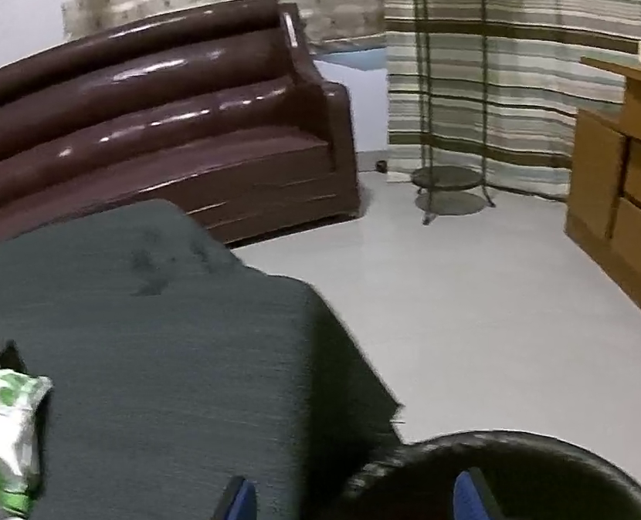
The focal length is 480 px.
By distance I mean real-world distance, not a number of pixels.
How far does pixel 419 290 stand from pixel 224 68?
1.342m

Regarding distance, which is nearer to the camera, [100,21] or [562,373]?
[562,373]

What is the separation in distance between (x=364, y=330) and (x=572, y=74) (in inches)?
51.47

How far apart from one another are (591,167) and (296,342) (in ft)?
4.607

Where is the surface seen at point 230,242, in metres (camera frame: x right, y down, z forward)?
(-0.336, -0.072, 1.772)

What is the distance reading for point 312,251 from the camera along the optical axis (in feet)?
5.391

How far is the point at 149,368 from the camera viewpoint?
0.224m

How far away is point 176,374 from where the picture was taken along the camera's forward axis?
217mm

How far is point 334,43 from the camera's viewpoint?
2080 mm

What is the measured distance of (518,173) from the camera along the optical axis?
1875 millimetres

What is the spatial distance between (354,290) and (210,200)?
0.626m

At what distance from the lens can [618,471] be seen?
22.5cm

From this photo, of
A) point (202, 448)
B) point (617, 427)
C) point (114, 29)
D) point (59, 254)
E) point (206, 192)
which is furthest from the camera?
point (114, 29)

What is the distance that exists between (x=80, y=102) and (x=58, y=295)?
1.820 metres

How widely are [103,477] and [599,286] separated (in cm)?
143.7

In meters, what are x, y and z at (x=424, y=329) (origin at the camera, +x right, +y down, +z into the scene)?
(0.264, 0.174, 1.180)

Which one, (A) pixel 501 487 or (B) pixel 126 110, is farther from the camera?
(B) pixel 126 110

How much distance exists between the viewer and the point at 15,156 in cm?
177.2

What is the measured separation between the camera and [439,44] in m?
1.791

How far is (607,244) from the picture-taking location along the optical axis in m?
1.280

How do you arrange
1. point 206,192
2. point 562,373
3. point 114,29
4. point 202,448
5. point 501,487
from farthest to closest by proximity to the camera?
1. point 114,29
2. point 206,192
3. point 562,373
4. point 501,487
5. point 202,448

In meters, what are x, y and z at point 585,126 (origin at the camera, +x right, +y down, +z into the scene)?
(0.799, -0.464, 1.288)

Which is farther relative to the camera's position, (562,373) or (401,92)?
(401,92)
